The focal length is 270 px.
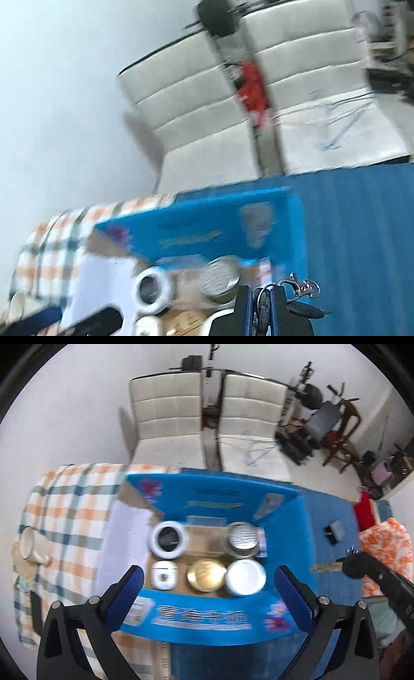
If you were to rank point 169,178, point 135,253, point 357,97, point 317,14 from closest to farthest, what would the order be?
point 135,253 → point 317,14 → point 357,97 → point 169,178

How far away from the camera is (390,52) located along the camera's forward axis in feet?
5.066

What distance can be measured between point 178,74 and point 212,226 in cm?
75.6

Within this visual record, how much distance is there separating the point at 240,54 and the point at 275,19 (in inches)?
44.07

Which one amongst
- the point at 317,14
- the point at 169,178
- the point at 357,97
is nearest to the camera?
the point at 317,14

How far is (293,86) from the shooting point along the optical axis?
94.5cm

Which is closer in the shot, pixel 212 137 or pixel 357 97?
pixel 357 97

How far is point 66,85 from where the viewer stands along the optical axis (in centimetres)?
94.0

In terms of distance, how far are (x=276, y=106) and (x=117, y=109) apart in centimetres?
71.0

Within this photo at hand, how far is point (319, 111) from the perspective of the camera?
0.937m

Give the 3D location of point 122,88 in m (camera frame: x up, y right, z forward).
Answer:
(0.319, -0.331, 0.991)

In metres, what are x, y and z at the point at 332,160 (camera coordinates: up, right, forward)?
(0.033, 0.382, 0.780)

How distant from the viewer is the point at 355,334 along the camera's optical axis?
250 mm

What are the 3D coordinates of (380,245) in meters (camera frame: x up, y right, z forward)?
(-0.098, 0.234, 0.302)

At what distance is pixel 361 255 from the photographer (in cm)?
30.8

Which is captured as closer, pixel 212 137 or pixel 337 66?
pixel 337 66

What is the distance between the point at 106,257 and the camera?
41.4 centimetres

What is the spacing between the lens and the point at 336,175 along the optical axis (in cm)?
40.0

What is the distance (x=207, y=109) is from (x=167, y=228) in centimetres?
75.0

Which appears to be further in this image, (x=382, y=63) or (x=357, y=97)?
(x=382, y=63)

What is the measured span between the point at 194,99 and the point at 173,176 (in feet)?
1.026

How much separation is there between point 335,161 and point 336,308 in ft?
1.901

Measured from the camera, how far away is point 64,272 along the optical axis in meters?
0.560
